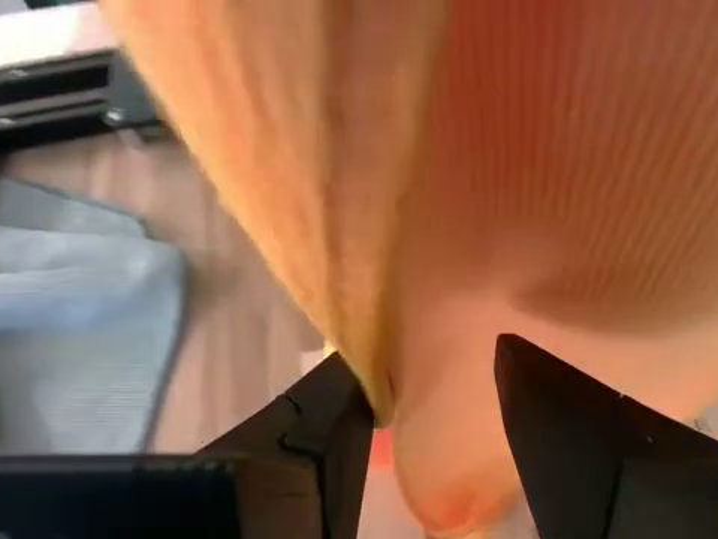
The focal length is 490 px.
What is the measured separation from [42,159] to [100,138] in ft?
0.136

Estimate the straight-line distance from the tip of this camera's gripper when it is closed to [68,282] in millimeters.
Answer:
243

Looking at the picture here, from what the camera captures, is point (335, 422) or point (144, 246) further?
point (144, 246)

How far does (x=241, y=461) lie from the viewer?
0.036m

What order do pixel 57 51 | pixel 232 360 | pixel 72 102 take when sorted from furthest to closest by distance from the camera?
pixel 57 51
pixel 72 102
pixel 232 360

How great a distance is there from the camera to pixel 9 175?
14.05 inches

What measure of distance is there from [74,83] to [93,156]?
6.7 cm

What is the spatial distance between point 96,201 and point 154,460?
343 millimetres

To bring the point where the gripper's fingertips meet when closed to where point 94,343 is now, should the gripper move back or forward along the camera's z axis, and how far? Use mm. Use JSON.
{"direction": "forward", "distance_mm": 164}

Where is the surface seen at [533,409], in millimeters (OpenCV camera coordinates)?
(30, 24, 82)

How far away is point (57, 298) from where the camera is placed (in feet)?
0.889

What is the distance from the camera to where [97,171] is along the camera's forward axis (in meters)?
0.354

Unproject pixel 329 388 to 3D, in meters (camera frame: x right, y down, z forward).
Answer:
(-0.004, 0.019, 0.077)

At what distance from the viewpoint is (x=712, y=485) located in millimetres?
42

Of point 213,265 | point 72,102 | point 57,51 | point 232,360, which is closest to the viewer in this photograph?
point 232,360

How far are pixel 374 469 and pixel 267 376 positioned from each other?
0.244 feet

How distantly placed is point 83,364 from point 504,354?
248mm

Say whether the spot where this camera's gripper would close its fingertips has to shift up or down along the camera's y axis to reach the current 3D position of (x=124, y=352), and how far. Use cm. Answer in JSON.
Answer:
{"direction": "down", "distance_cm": 2.5}

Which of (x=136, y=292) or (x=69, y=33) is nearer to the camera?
(x=136, y=292)

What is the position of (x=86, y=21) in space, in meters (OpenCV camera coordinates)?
(-0.244, -0.222, 0.454)

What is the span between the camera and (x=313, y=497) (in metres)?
0.055

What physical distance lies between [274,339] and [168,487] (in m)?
0.238

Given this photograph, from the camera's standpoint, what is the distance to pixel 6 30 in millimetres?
457

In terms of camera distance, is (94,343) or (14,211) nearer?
(94,343)

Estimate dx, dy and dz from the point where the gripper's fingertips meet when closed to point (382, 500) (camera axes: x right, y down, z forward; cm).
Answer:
(-0.8, 8.5, 11.0)

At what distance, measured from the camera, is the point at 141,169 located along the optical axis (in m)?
0.351

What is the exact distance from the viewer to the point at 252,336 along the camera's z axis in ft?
0.896
